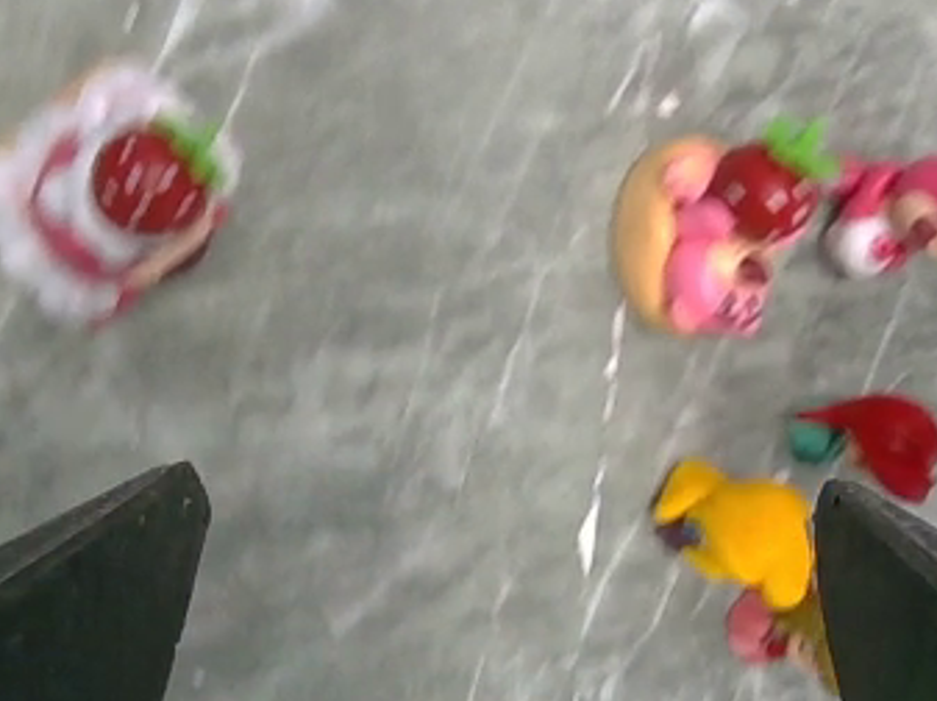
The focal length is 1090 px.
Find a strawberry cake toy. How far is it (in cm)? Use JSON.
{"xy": [101, 196], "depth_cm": 19.4}
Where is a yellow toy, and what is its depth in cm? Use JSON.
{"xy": [732, 529], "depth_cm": 33.4}
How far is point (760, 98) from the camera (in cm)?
36.9
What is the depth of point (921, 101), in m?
0.417
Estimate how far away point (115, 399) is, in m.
0.262
